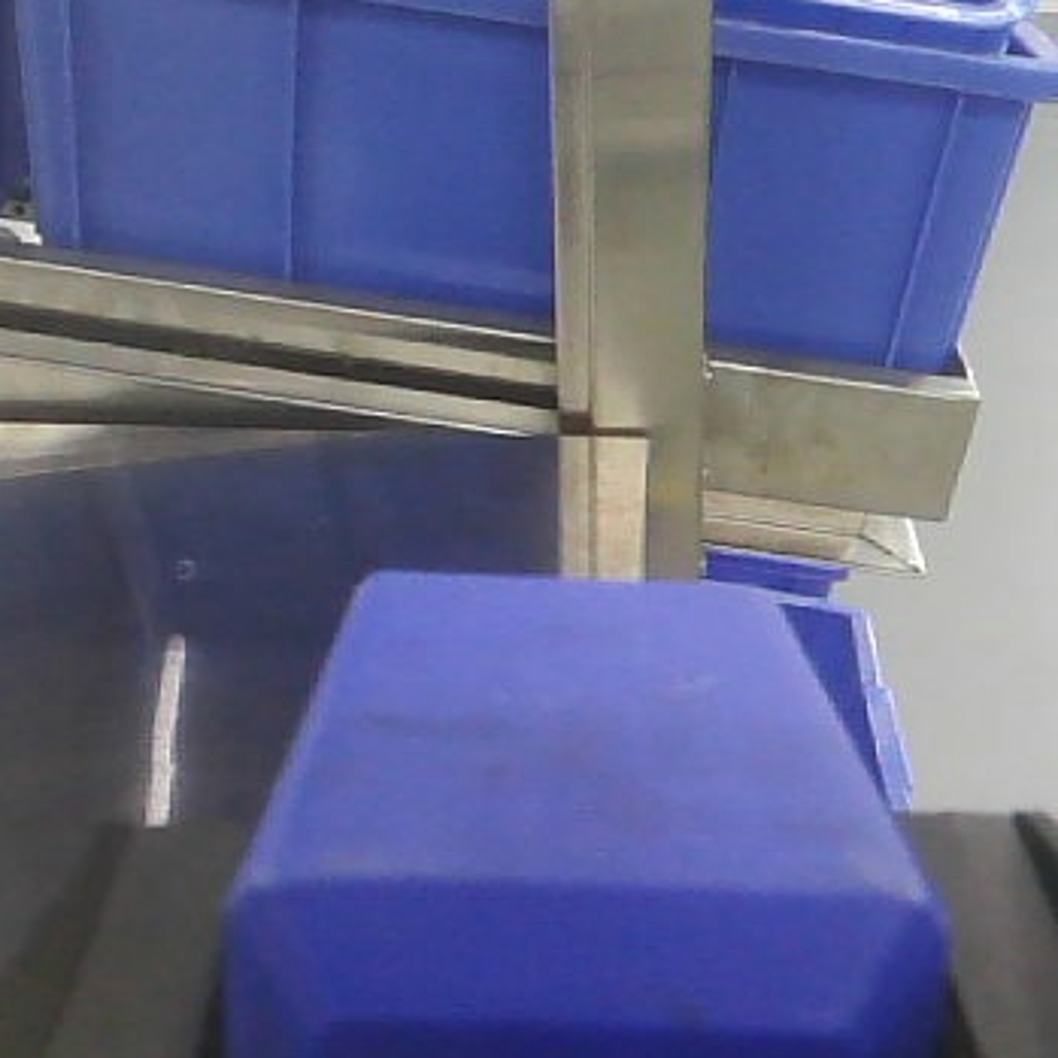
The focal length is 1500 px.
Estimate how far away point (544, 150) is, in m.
0.681
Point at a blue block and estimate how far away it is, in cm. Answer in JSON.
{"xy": [583, 910], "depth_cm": 8.0}
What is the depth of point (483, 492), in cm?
62.1
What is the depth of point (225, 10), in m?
0.657
